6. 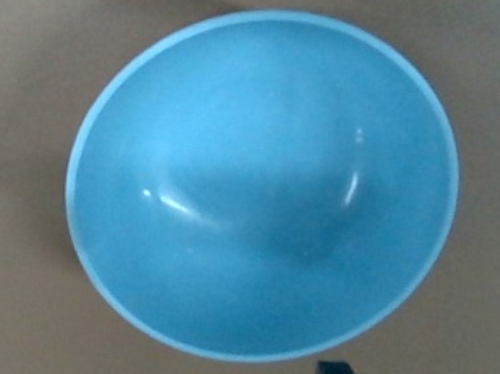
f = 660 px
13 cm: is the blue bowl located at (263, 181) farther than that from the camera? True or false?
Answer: True.
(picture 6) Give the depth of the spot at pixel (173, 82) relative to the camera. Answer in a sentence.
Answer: The range from the camera to the spot at pixel (173, 82) is 25.5 cm.
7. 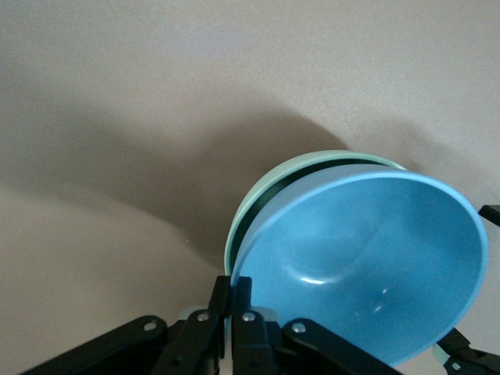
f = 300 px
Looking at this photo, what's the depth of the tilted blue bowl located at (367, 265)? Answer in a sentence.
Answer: The scene depth at the tilted blue bowl located at (367, 265) is 19.3 cm.
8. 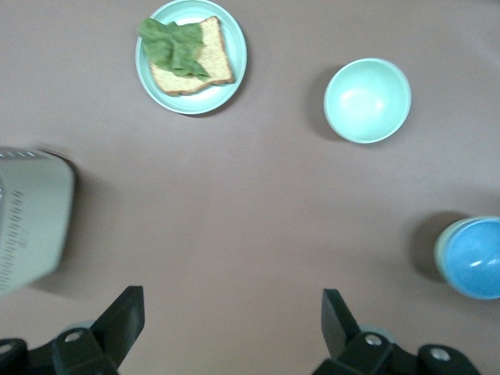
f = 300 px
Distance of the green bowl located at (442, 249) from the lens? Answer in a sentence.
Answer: In this image, the depth of the green bowl located at (442, 249) is roughly 50.8 cm.
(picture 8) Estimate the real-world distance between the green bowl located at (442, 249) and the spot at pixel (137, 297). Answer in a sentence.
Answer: The distance separating the green bowl located at (442, 249) and the spot at pixel (137, 297) is roughly 52.6 cm.
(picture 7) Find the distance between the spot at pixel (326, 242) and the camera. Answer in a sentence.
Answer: The camera is separated from the spot at pixel (326, 242) by 19.5 cm.
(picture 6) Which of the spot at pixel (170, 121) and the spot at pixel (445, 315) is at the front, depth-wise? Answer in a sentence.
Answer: Between the spot at pixel (170, 121) and the spot at pixel (445, 315), the one more in the foreground is the spot at pixel (170, 121).
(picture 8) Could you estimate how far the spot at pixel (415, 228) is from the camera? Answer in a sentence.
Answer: Along the camera's viewing axis, the spot at pixel (415, 228) is 56.2 cm out.
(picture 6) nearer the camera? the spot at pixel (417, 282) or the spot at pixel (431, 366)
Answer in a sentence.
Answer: Of the spot at pixel (417, 282) and the spot at pixel (431, 366), the one in front from the camera's view is the spot at pixel (417, 282).
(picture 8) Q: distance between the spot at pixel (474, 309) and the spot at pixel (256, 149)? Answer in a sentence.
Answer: distance from the spot at pixel (474, 309) to the spot at pixel (256, 149) is roughly 51.2 cm
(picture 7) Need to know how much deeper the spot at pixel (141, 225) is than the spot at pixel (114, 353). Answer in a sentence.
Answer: Seen from the camera, the spot at pixel (141, 225) lies further off than the spot at pixel (114, 353) by about 12.8 cm.
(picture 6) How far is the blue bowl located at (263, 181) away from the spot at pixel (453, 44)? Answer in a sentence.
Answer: Between the blue bowl located at (263, 181) and the spot at pixel (453, 44), the distance is 9.4 cm.
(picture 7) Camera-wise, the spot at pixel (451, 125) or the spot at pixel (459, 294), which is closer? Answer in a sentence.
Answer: The spot at pixel (451, 125) and the spot at pixel (459, 294) differ in depth, and the closer of them is the spot at pixel (459, 294).
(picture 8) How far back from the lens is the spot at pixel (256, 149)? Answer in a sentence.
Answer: The spot at pixel (256, 149) has a depth from the camera of 57.2 cm.
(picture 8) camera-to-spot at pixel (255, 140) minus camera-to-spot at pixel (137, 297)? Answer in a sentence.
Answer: The depth of the spot at pixel (255, 140) minus the depth of the spot at pixel (137, 297) comes out to 42.7 cm.
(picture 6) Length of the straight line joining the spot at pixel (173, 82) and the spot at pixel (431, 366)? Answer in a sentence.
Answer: The spot at pixel (431, 366) lies at a distance from the spot at pixel (173, 82) of about 19.3 cm.
